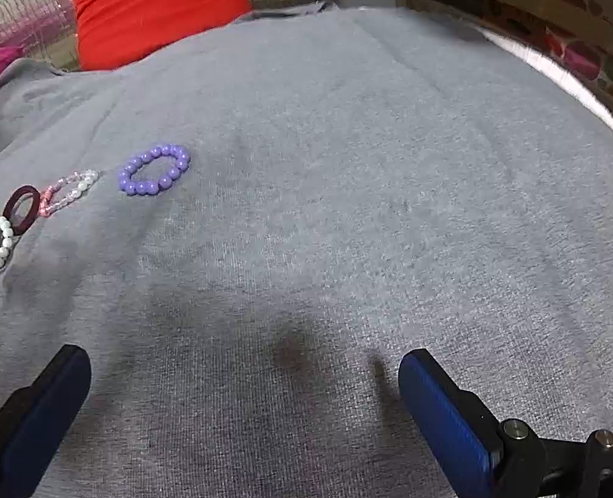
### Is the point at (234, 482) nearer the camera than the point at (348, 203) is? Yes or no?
yes

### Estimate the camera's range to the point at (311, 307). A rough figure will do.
Approximately 0.17 m.

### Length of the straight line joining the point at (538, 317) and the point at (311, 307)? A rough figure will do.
About 0.11 m.

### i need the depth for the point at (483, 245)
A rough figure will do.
Estimated at 0.17 m.

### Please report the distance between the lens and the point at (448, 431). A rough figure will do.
0.08 m from the camera.

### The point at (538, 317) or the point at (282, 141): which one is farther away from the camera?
Probably the point at (282, 141).

